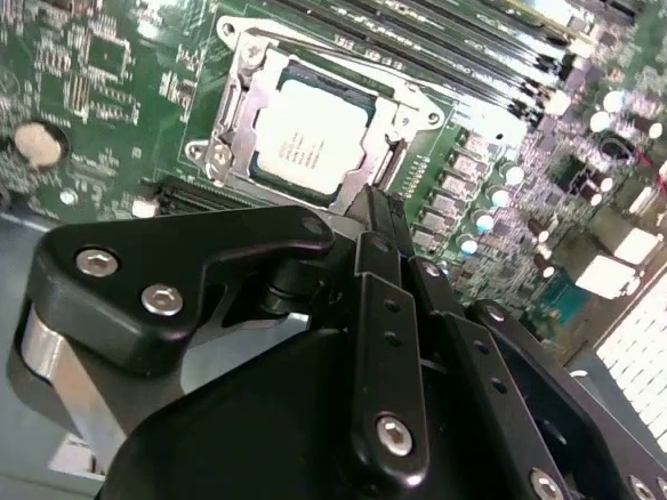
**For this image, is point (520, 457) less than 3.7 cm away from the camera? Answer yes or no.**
no

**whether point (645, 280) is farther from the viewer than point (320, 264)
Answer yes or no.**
yes

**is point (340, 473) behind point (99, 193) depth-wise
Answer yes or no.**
no

